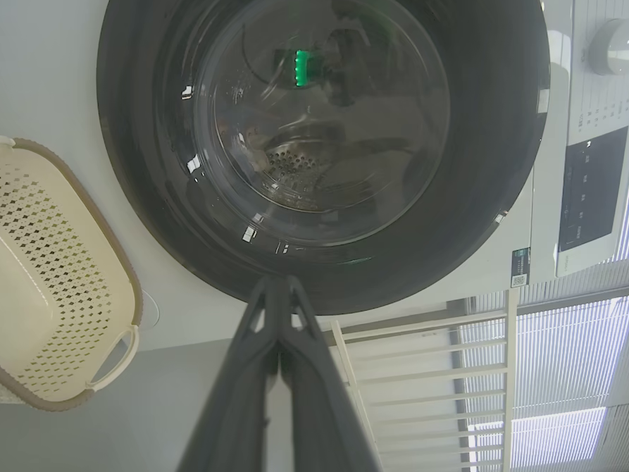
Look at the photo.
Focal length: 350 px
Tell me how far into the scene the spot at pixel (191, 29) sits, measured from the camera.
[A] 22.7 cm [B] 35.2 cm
[B]
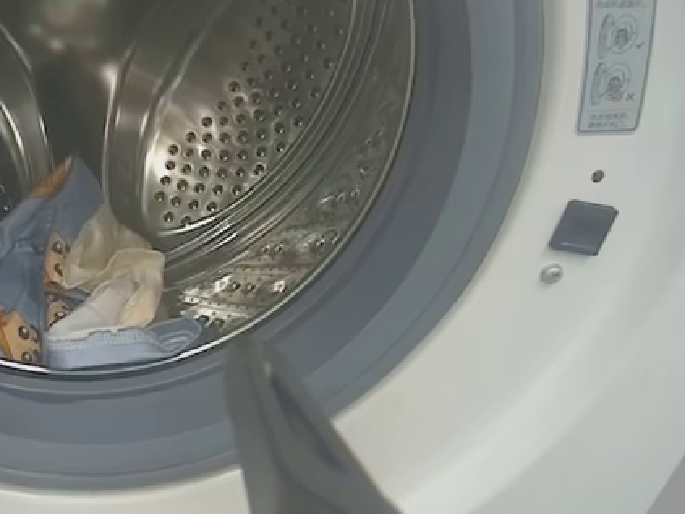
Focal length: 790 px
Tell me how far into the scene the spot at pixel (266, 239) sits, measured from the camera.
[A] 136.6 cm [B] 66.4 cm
[B]
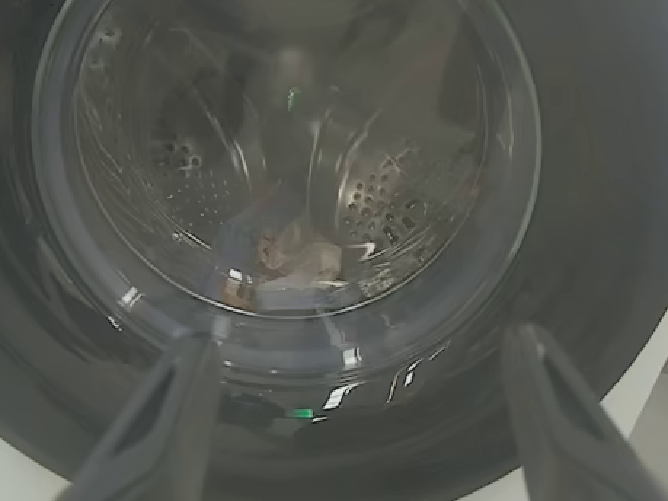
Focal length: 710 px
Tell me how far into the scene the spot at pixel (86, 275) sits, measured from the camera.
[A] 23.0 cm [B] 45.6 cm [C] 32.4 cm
[B]
